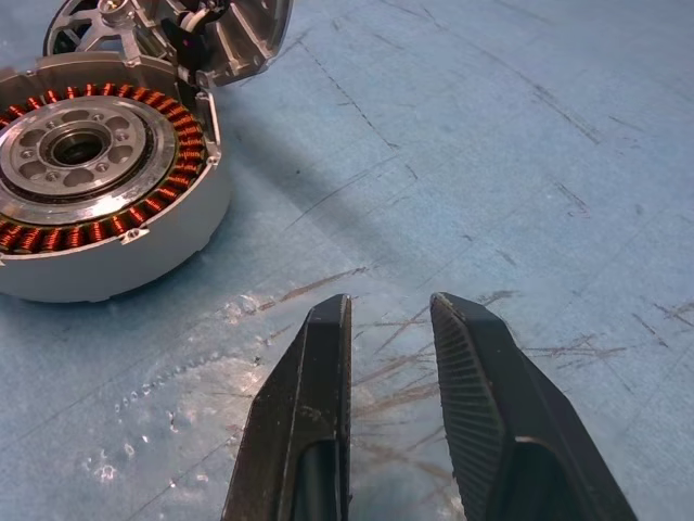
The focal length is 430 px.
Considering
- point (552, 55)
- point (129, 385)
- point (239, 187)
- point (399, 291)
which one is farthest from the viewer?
point (552, 55)

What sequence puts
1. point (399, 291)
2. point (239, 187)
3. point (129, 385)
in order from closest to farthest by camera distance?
point (129, 385)
point (399, 291)
point (239, 187)

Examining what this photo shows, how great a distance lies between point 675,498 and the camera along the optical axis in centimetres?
12.0

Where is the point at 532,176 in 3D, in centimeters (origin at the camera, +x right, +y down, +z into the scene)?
(8.2, -3.8, 18.4)

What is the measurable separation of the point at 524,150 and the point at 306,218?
4.14 inches

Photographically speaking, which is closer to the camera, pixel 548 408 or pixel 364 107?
pixel 548 408

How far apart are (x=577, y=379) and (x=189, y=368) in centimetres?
12.3

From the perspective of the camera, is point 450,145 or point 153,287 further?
point 450,145

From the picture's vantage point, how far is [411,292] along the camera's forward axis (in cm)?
15.0

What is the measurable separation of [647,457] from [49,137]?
0.695 feet

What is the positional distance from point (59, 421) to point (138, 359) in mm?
26

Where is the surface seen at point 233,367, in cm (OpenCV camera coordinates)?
(-3.4, 3.2, 13.2)

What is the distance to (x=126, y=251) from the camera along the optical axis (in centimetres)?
12.1

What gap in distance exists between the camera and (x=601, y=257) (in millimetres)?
162

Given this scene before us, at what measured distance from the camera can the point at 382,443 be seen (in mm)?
123

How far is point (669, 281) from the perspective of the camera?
158mm

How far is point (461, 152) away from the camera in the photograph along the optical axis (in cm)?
18.9

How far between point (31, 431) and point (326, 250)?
0.343 ft

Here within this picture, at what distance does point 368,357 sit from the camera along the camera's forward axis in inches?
5.36

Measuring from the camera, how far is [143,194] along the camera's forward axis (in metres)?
0.133

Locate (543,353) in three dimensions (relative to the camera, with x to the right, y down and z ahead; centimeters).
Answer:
(6.6, 2.9, 14.0)

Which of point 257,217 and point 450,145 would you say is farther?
point 450,145
